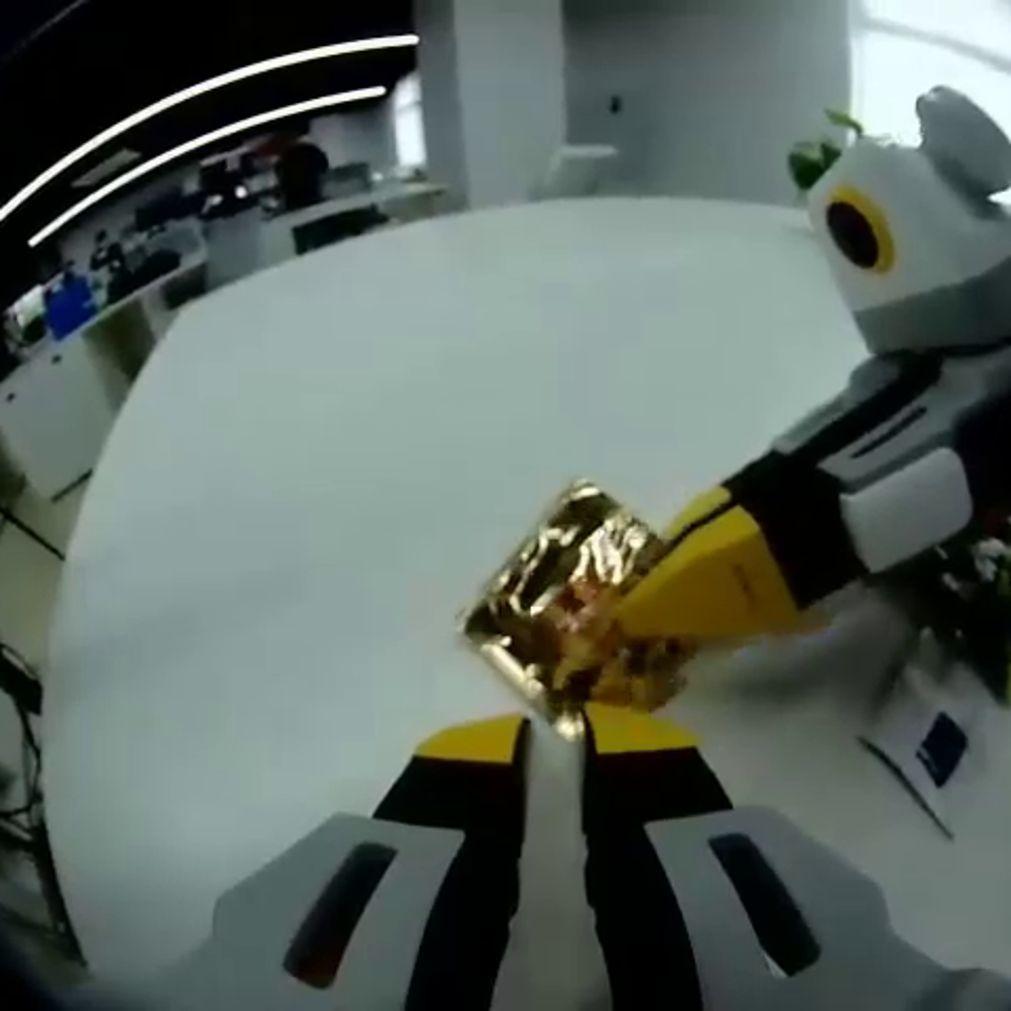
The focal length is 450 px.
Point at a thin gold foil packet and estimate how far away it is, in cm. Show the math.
Pixel: (538, 622)
Endpoints: (519, 692), (662, 549)
Span in pixels = sqrt((662 - 519)^2 + (692 - 549)^2) = 202 px
Real span: about 6.0 cm
Distance from the camera = focal length * real span / span in pixels = 450 * 6.0 / 202 = 13.4 cm
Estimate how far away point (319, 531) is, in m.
0.180
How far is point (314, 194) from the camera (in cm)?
244.5
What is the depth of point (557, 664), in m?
0.125
